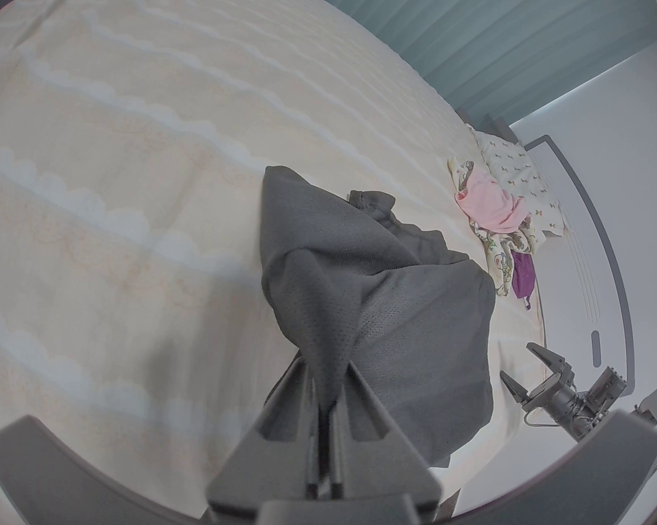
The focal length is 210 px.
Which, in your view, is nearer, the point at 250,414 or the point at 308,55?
the point at 250,414

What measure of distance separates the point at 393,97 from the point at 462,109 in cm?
142.1

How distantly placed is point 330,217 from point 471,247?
314mm

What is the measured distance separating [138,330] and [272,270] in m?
0.071

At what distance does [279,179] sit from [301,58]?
232mm

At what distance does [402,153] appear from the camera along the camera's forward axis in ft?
0.889

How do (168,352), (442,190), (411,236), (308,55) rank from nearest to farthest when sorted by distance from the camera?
1. (168,352)
2. (411,236)
3. (308,55)
4. (442,190)

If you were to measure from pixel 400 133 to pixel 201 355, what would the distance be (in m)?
0.370

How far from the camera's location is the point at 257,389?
9.7cm

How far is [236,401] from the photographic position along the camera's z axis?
0.296 feet

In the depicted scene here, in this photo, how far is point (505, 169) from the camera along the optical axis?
32.70 inches

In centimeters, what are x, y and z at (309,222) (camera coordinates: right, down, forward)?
(-1.1, -2.2, 11.9)

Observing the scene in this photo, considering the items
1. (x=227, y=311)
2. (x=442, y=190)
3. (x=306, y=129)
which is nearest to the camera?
(x=227, y=311)

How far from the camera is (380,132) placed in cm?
25.3

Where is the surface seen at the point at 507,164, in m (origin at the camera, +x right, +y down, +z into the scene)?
(0.948, -0.497, 0.849)

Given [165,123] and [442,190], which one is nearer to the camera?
[165,123]

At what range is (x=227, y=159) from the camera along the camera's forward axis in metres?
0.120

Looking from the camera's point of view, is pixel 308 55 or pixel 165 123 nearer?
pixel 165 123

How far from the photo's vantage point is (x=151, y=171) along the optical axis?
9.0cm

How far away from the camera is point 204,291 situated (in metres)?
0.096

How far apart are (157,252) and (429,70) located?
65.82 inches

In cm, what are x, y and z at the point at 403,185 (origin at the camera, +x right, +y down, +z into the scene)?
(9.1, -9.1, 24.0)

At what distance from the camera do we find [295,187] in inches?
5.01
